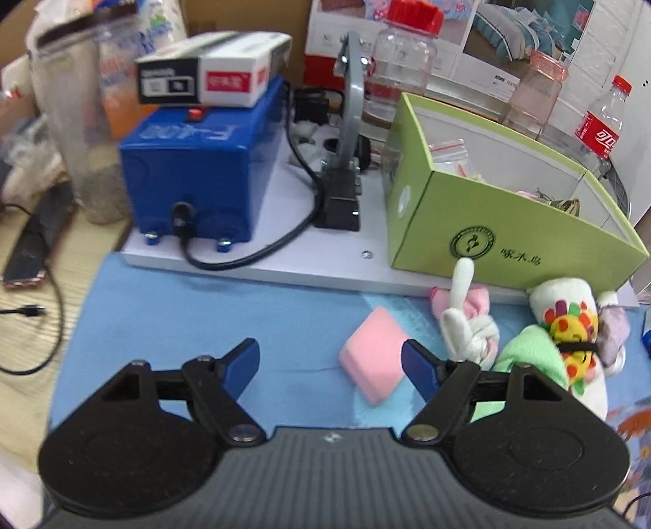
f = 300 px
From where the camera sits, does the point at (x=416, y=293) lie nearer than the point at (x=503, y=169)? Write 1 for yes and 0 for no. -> 1
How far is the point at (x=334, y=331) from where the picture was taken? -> approximately 0.205 meters
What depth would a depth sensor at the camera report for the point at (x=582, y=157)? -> approximately 0.300 meters
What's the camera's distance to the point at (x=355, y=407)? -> approximately 0.175 meters
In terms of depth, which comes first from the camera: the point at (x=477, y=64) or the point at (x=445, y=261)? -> the point at (x=445, y=261)
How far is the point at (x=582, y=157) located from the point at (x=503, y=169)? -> approximately 0.159 meters
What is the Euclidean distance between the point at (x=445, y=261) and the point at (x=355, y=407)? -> approximately 0.124 meters
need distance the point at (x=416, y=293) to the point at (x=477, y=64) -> approximately 0.356 meters
